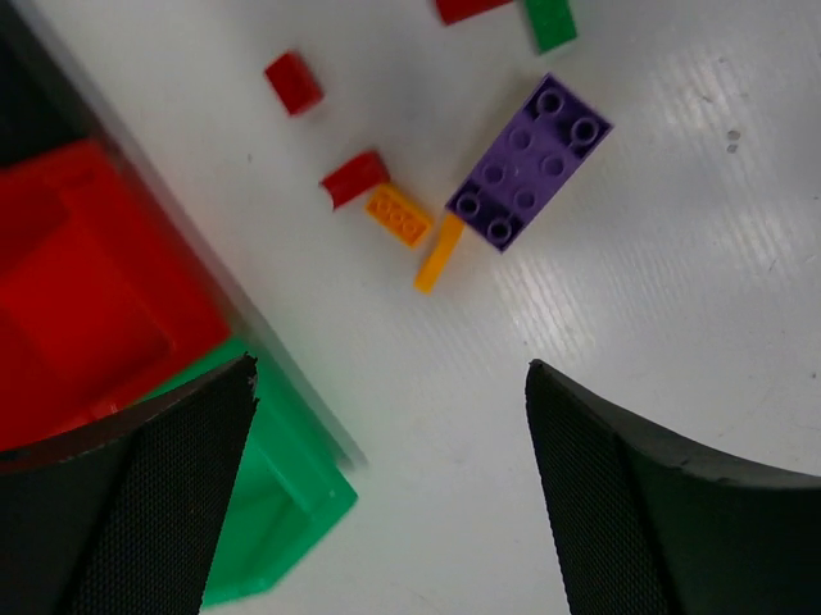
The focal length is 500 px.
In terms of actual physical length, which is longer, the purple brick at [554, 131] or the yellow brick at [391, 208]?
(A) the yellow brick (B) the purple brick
B
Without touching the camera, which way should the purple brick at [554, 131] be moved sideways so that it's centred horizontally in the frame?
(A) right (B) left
B
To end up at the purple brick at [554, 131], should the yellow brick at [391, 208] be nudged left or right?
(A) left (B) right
B
